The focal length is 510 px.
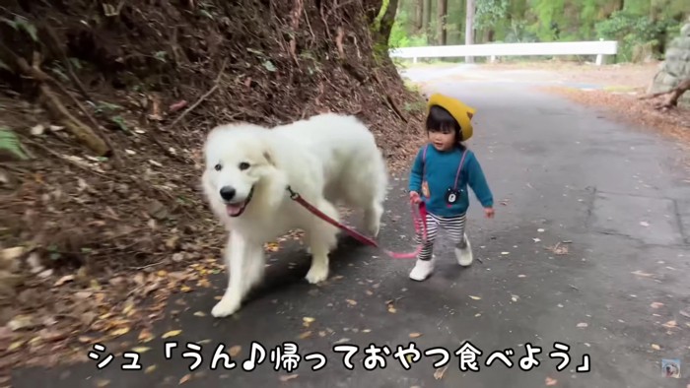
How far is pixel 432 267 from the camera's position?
4320 mm

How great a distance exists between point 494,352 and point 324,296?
136 cm

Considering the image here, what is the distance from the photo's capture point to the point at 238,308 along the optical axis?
12.4 feet

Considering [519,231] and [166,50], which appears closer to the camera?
[519,231]

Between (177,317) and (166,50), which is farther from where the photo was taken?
(166,50)

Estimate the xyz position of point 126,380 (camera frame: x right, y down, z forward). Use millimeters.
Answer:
(-1313, 1124, 3080)

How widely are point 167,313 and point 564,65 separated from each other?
26280 mm

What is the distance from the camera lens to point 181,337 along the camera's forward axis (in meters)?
3.49

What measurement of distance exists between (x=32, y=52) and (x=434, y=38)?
36.4m

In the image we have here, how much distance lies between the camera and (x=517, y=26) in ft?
114

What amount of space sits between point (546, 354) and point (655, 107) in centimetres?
1207

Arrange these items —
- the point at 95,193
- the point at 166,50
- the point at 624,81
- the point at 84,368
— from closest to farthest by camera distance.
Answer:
the point at 84,368 < the point at 95,193 < the point at 166,50 < the point at 624,81

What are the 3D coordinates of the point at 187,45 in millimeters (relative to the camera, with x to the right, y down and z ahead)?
(-2139, -2018, 6965)

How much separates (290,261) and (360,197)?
0.92 metres

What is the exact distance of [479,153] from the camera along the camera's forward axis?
8938 millimetres

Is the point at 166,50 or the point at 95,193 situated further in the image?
the point at 166,50

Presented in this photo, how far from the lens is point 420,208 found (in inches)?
163

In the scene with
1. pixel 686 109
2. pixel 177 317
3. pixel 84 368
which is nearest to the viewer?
pixel 84 368

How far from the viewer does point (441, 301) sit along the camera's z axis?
12.7 feet

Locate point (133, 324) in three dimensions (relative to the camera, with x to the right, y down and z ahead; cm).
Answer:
(-150, 93, 364)

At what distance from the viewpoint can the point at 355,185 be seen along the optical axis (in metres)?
4.86

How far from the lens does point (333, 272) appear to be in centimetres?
445

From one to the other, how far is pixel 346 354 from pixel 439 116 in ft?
5.92
